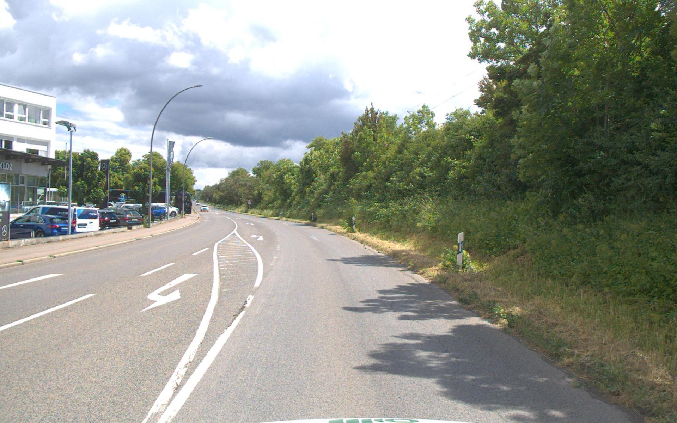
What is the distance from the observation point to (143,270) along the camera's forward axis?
14010 millimetres

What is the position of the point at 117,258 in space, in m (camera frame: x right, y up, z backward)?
(-6.97, -1.49, -17.52)

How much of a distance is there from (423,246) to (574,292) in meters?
11.4

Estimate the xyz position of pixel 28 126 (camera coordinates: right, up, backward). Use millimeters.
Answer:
(-28211, 6998, -50817)

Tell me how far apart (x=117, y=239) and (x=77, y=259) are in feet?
32.3

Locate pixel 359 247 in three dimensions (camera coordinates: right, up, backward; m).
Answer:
(0.62, -1.53, -22.91)

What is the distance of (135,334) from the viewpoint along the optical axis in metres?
6.88

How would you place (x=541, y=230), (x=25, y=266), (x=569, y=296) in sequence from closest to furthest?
1. (x=569, y=296)
2. (x=541, y=230)
3. (x=25, y=266)

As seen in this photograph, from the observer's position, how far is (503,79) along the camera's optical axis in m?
18.1

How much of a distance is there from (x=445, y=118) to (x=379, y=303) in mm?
21159

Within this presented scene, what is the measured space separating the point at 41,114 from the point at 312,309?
52.6 m

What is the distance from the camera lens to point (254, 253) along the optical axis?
1920cm

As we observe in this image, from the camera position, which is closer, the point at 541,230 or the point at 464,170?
the point at 541,230

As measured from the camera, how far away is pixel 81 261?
16.8 meters

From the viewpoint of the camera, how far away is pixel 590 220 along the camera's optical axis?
10.7 m

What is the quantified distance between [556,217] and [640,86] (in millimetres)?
3138

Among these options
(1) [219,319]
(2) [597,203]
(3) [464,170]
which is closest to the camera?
(1) [219,319]

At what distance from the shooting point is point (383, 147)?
1759 inches

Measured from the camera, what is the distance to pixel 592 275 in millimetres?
9060

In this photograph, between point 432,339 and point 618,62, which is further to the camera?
point 618,62

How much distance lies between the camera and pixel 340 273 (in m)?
13.7

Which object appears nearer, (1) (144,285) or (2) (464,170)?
(1) (144,285)

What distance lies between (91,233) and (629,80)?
24.4 m
